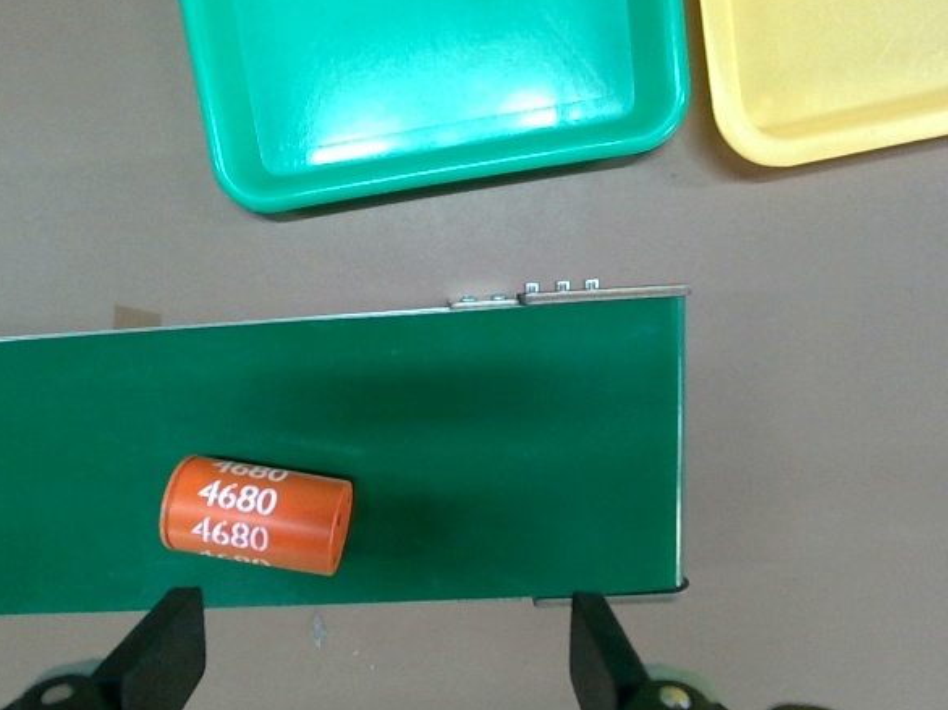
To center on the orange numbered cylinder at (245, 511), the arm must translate left.
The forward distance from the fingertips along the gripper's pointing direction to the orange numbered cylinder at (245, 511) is 12.6 cm.
